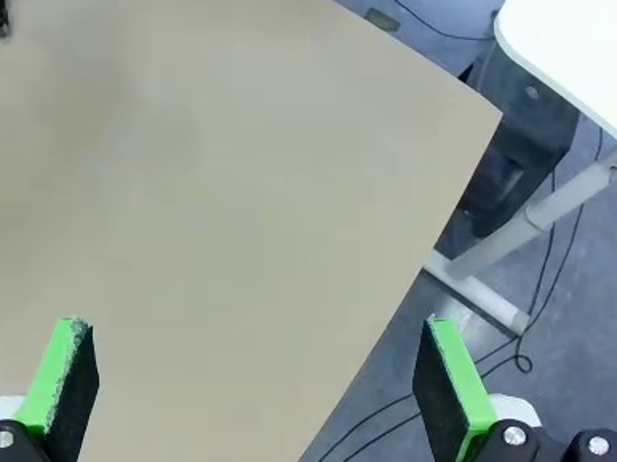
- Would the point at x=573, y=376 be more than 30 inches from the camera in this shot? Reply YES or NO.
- YES
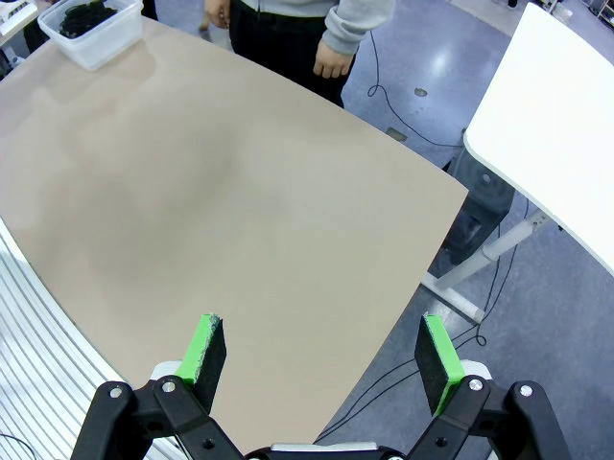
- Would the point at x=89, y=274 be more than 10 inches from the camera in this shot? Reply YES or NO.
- YES
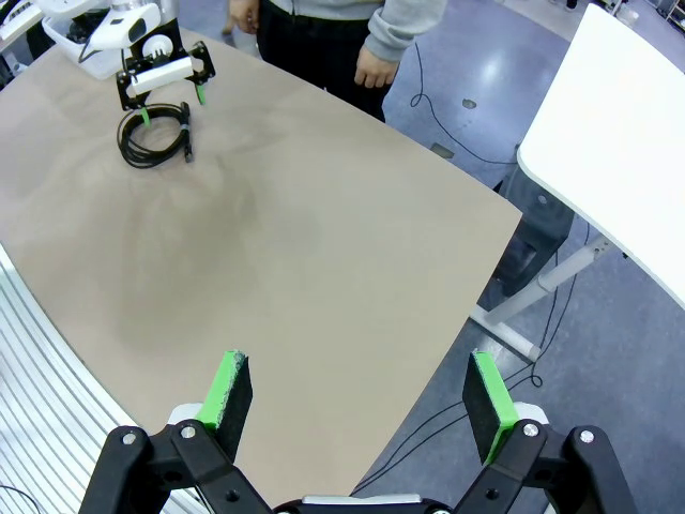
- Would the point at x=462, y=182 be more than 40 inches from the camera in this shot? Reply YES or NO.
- NO
